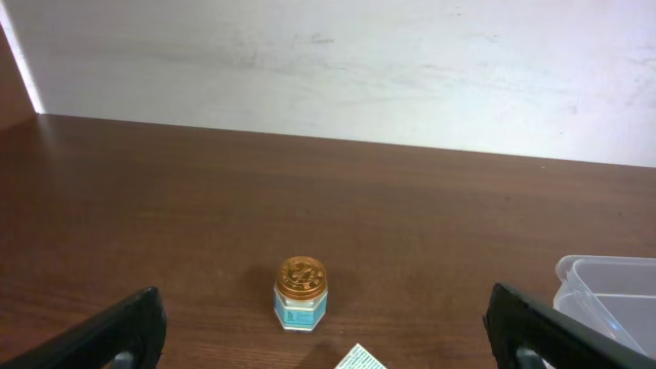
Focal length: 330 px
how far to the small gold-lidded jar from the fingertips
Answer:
About 171 mm straight-line.
